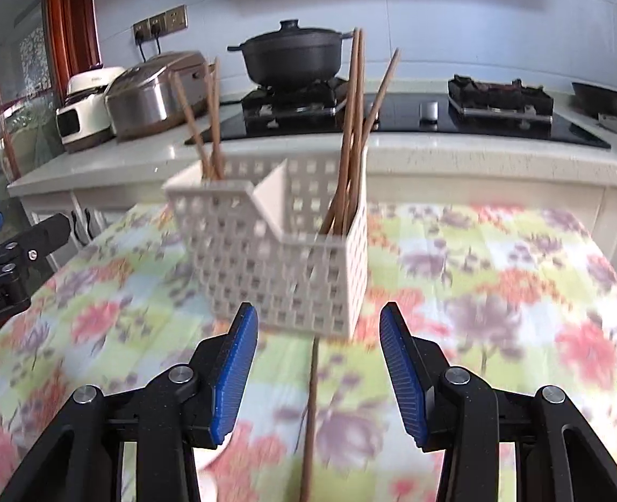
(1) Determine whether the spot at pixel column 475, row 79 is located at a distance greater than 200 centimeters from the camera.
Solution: no
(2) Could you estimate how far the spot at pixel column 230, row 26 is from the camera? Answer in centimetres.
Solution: about 89.5 centimeters
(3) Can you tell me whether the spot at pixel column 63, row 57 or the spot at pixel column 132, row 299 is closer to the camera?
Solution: the spot at pixel column 132, row 299
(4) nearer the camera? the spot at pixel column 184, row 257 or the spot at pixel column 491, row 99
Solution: the spot at pixel column 184, row 257
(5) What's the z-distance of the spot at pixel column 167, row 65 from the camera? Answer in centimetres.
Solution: about 71.6 centimeters
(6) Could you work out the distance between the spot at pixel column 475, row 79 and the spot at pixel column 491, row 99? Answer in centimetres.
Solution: about 37.3 centimeters
